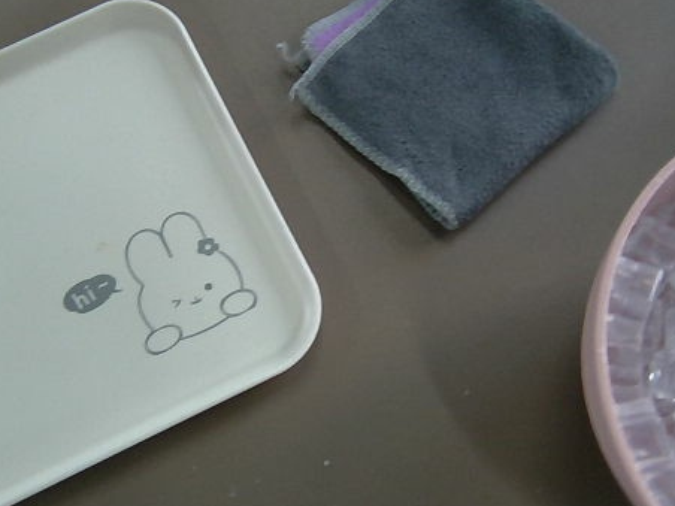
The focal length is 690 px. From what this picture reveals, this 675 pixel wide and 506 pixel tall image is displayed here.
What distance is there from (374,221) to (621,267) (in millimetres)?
123

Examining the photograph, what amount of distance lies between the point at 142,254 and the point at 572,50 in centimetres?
24.2

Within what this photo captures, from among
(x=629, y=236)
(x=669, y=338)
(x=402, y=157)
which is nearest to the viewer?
(x=629, y=236)

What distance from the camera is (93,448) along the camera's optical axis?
0.32 m

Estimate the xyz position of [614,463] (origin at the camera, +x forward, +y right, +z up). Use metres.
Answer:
(0.242, 0.096, -0.073)

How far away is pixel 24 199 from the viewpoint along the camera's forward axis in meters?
0.36

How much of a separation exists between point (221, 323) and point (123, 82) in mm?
144

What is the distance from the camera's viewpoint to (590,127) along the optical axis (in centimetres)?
36.5

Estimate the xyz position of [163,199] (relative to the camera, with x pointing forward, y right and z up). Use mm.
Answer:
(355, -90, 28)

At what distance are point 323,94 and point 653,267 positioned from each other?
179 mm

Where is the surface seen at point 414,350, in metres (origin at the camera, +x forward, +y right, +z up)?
(0.337, 0.037, -0.047)

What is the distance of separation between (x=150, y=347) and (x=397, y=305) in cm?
12.4

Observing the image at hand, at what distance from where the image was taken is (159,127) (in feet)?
1.20

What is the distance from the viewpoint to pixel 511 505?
317 mm

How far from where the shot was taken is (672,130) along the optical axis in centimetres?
36.4

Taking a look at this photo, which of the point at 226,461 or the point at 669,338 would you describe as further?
the point at 226,461

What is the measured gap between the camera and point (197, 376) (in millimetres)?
332

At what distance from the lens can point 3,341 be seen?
1.104 ft

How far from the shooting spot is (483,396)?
33.0 cm

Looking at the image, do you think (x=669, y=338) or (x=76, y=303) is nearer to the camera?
(x=669, y=338)

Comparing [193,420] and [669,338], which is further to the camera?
[193,420]

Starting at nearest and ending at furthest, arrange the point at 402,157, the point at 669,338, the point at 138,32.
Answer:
the point at 669,338 → the point at 402,157 → the point at 138,32

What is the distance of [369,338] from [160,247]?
116 millimetres
